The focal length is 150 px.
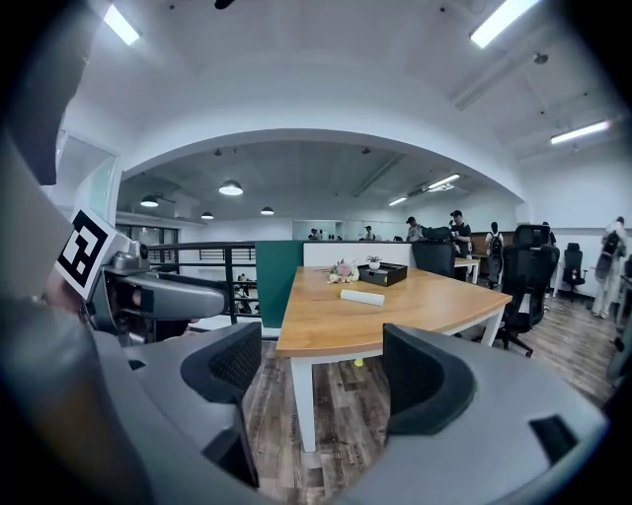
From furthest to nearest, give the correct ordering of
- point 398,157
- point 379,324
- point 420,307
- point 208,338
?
point 398,157, point 420,307, point 379,324, point 208,338

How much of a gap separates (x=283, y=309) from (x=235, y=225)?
5.389 meters

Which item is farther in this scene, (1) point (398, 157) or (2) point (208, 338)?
(1) point (398, 157)

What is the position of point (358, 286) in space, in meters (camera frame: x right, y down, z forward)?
(0.211, 0.169, 0.726)

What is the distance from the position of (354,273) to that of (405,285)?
284 mm

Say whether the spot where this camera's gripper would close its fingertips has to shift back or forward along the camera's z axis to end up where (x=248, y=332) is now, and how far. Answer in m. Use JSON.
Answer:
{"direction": "back", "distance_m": 0.038}

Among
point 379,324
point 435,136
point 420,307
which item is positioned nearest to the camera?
point 379,324

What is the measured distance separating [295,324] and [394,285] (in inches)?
22.43

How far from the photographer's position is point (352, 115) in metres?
1.285

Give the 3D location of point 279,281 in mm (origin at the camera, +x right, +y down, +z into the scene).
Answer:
(-339, 262, 1331)

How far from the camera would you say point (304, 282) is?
2.612 feet

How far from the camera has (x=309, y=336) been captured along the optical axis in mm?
335

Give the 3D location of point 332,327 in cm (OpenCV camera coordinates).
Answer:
(4.1, 20.1, 37.4)

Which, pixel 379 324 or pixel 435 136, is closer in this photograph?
pixel 379 324

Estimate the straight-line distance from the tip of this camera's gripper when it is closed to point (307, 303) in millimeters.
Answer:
449

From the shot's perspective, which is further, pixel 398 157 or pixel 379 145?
pixel 398 157

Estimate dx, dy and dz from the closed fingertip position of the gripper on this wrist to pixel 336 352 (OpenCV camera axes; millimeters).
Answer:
(51, 174, 195)

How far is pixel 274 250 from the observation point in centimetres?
130.6

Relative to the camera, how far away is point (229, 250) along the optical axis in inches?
52.77

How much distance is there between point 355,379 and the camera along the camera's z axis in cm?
87.2

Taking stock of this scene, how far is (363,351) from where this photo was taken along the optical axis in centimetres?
31.0

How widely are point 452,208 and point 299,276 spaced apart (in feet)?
18.199

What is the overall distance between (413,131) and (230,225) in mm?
6286

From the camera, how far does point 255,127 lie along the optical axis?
3.971 feet

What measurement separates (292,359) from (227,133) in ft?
6.475

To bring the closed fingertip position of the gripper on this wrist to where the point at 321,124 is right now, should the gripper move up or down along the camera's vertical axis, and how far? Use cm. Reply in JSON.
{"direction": "up", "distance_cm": 138.6}

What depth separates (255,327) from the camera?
0.254ft
